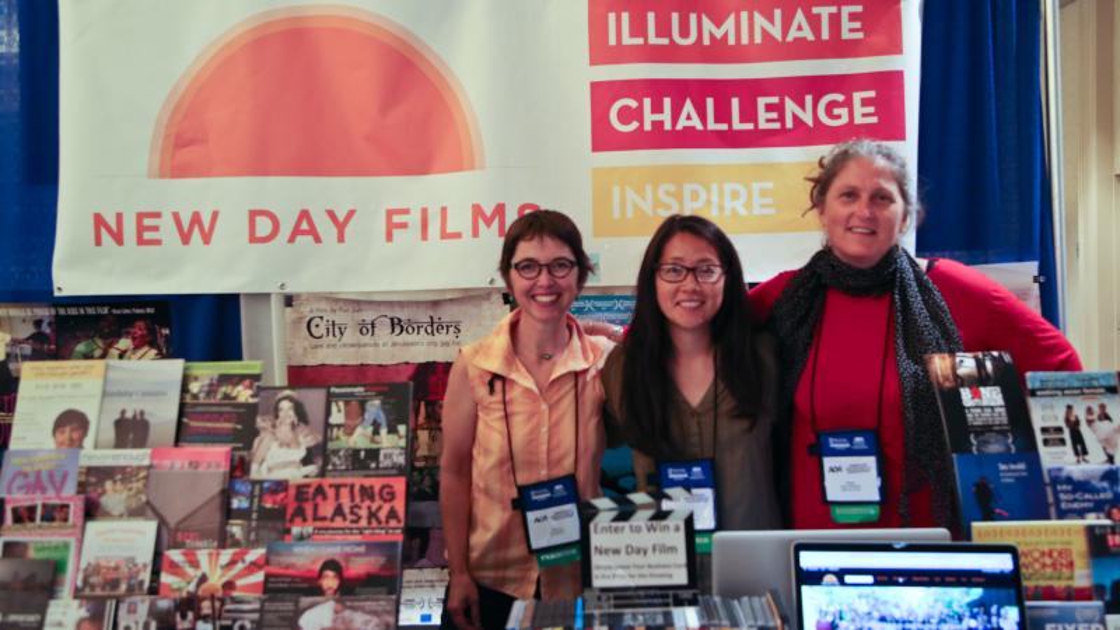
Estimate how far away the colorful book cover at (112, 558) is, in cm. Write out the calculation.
Opposite edges: (79, 557), (154, 557)
Physical size ≈ 15.2 cm
Size in pixels = 154 - 79 = 75 px
Focal length ≈ 870 px
Depth = focal length × physical size / size in pixels = 870 × 15.2 / 75 = 176.3 cm
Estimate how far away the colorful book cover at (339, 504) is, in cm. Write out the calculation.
Opposite edges: (286, 508), (406, 508)
Physical size ≈ 24.5 cm
Size in pixels = 406 - 286 = 120 px
Depth = focal length × physical size / size in pixels = 870 × 24.5 / 120 = 177.6 cm
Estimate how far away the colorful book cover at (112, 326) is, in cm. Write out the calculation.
Opposite edges: (54, 333), (170, 329)
Physical size ≈ 39.0 cm
Size in pixels = √((170 - 54)² + (333 - 329)²) = 116 px
Depth = focal length × physical size / size in pixels = 870 × 39.0 / 116 = 292.5 cm
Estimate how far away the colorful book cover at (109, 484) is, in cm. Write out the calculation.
Opposite edges: (77, 484), (147, 484)
Physical size ≈ 14.7 cm
Size in pixels = 147 - 77 = 70 px
Depth = focal length × physical size / size in pixels = 870 × 14.7 / 70 = 182.7 cm
